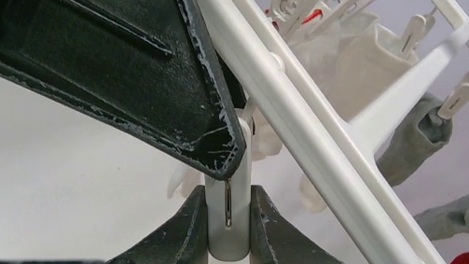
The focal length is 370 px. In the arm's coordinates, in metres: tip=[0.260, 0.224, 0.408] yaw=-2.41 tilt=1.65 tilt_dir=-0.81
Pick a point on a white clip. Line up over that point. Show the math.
White clip: pixel (227, 197)
Going straight down, the gripper lands at: (230, 193)
Error right in the image ≈ -0.009 m
Error up in the image ≈ -0.019 m
Image right, in the arm's axes = (cos(yaw), sin(yaw)) = (cos(-2.41), sin(-2.41)) = (-0.744, -0.668)
Image up, in the arm's axes = (-sin(yaw), cos(yaw)) = (0.668, -0.744)
Move = error right × image right + error up × image up = -0.009 × (-0.744, -0.668) + (-0.019) × (0.668, -0.744) = (-0.006, 0.020) m
New position = tip + move = (0.260, 0.224) + (-0.006, 0.020) = (0.254, 0.244) m
Length of the move = √((-0.006)² + 0.020²) = 0.021 m
Lined up already (within 0.02 m)? 0.021 ≥ 0.02, so no
